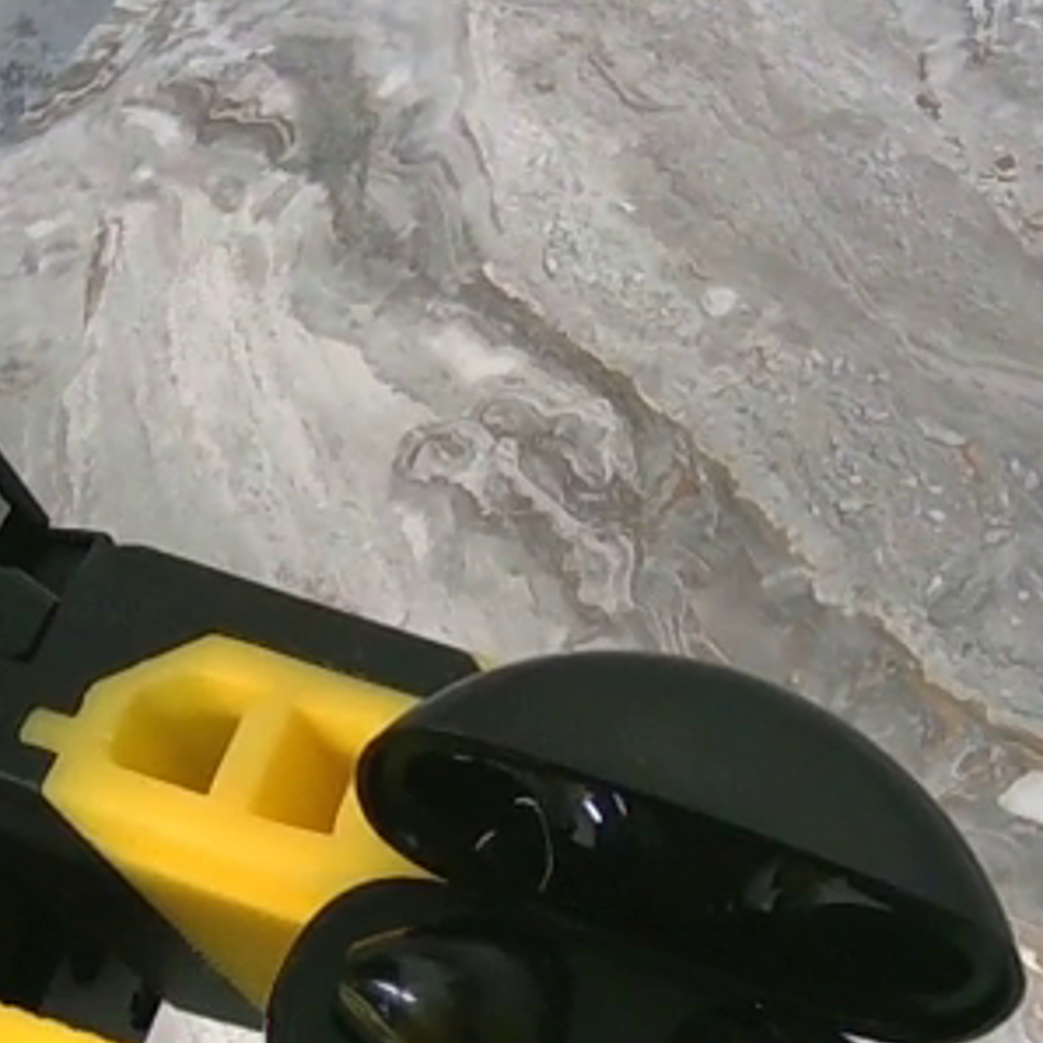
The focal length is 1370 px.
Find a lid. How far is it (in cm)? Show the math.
Pixel: (677, 803)
Opposite edges: (416, 705), (1011, 942)
Span in the image = sqrt((1011 - 416)^2 + (942 - 705)^2) = 640 px
True span ≈ 4.1 cm
Depth = focal length * true span / span in the image = 1370 * 4.1 / 640 = 8.8 cm
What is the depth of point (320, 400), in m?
0.474
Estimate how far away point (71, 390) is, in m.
0.536
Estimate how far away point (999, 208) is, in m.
0.380
